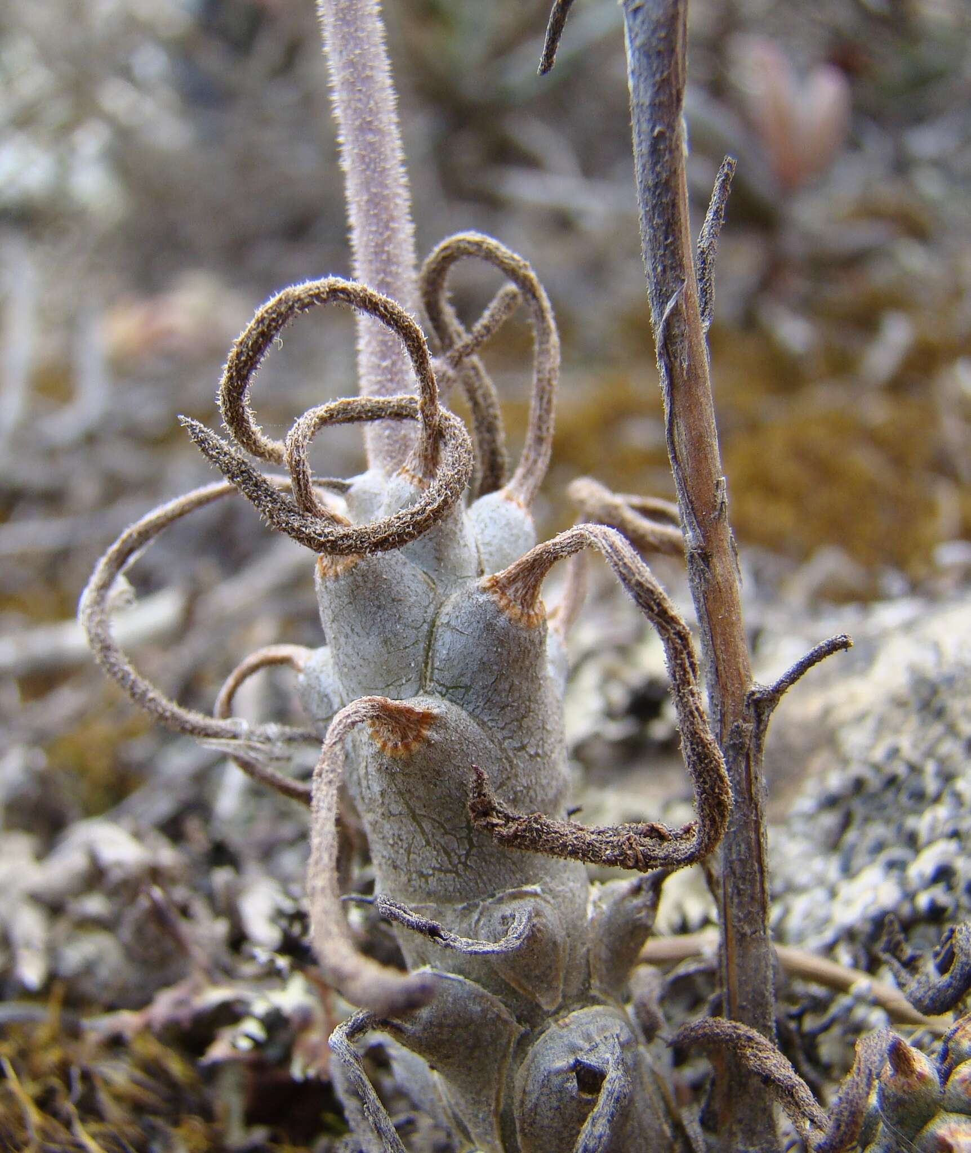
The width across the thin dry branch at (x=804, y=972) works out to 0.002 meters.
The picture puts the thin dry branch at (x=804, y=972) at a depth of 0.097 meters.
